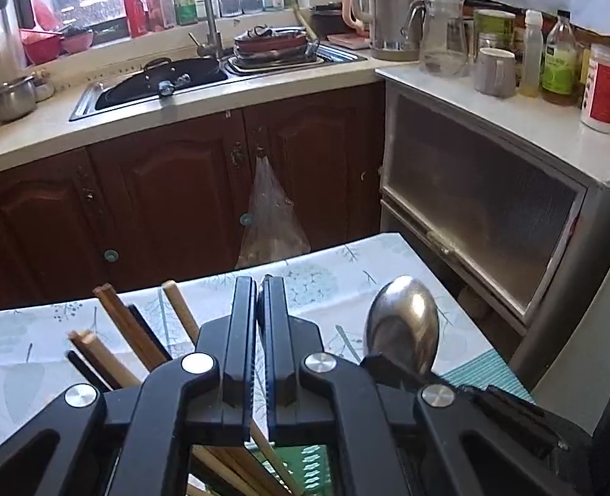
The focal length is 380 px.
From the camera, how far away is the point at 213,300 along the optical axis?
45.2 cm

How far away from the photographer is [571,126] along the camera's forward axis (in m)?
0.554

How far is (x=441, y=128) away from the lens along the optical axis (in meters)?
0.707

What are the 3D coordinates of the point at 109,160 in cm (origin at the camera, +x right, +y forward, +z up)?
(-41.3, 71.7, 17.7)

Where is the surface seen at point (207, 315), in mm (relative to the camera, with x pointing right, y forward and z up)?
(-112, 434, -82)

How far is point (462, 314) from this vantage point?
1.379ft

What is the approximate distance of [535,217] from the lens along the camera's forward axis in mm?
551

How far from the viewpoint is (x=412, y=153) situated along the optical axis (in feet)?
2.730

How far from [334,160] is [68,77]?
90.4 cm

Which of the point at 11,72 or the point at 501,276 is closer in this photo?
the point at 501,276

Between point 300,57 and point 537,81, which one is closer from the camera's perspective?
point 537,81

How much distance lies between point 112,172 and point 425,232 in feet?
2.340

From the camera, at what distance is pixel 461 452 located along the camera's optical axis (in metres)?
0.058

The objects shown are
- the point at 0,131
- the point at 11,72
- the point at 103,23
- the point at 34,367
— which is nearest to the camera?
the point at 34,367

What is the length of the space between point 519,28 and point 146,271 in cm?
109.4

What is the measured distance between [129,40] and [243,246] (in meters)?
0.779

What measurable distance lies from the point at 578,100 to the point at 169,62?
1.137 metres

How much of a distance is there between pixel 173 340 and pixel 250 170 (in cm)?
55.1

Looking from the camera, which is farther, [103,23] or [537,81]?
[103,23]

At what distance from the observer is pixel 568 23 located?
52.4 cm

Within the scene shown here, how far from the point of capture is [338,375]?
0.080 meters

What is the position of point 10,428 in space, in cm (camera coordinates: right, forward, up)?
(-30.3, 28.6, -21.6)

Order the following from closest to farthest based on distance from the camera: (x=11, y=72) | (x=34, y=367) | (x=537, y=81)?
(x=34, y=367) → (x=537, y=81) → (x=11, y=72)
